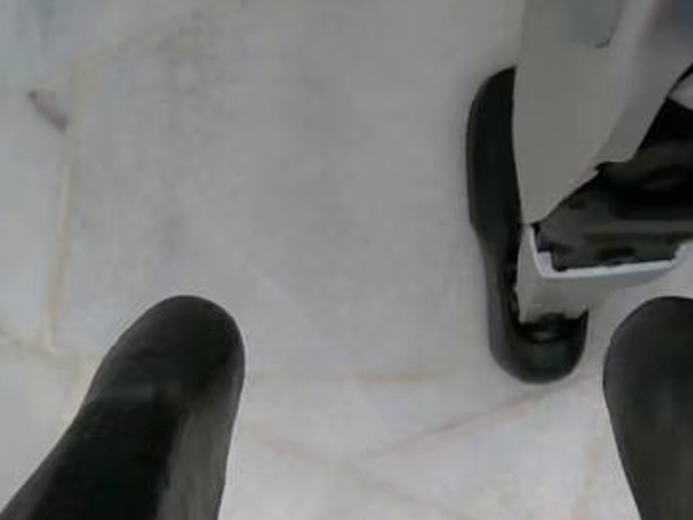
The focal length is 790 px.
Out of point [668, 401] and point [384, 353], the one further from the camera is point [384, 353].
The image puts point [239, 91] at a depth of 50.4cm.
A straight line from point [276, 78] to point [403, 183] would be 10.5cm long.
